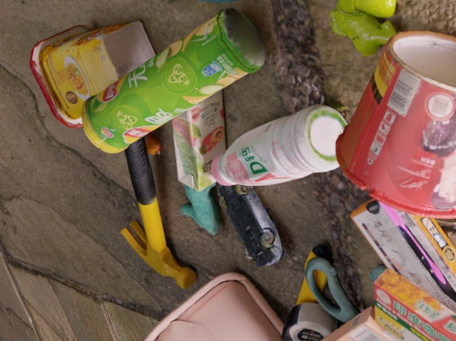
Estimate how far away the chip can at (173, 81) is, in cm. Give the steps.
Edges: (88, 139), (256, 28)
Real size across the view ≈ 21.7 cm
Size in the image = √((256 − 88)² + (139 − 28)²) = 201 px
Focal length ≈ 760 px
Distance = focal length × real size / size in the image = 760 × 21.7 / 201 = 82.0 cm
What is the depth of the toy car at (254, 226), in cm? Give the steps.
Edges: (232, 185), (273, 264)
Real size across the view ≈ 10.9 cm
Size in the image = √((273 − 232)² + (264 − 185)²) = 89 px
Distance = focal length × real size / size in the image = 760 × 10.9 / 89 = 93.1 cm
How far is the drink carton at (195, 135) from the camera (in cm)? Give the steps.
Edges: (197, 104), (204, 189)
Real size across the view ≈ 10.2 cm
Size in the image = √((204 − 197)² + (189 − 104)²) = 85 px
Distance = focal length × real size / size in the image = 760 × 10.2 / 85 = 91.2 cm
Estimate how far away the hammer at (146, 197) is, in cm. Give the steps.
Edges: (130, 144), (184, 288)
Real size across the view ≈ 21.1 cm
Size in the image = √((184 − 130)² + (288 − 144)²) = 154 px
Distance = focal length × real size / size in the image = 760 × 21.1 / 154 = 104.1 cm
